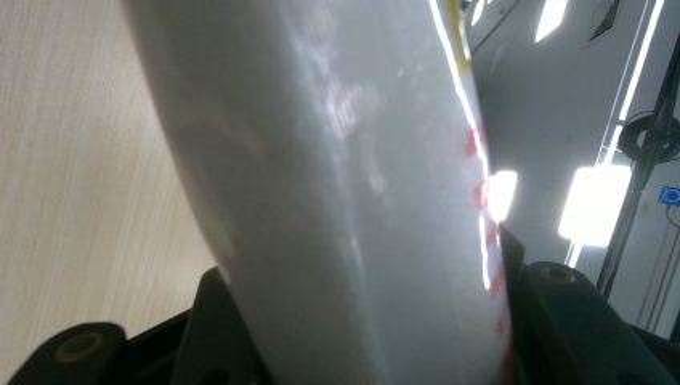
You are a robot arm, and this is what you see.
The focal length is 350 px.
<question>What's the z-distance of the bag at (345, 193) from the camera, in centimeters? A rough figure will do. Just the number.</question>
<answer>5</answer>
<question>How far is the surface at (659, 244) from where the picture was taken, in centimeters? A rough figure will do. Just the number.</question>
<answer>256</answer>
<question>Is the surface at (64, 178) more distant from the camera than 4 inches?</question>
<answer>Yes</answer>
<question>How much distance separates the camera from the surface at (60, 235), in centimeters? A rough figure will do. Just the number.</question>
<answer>19</answer>
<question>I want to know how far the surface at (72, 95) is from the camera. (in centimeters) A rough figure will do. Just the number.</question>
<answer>17</answer>
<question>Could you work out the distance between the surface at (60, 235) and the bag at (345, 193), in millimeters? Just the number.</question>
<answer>203</answer>
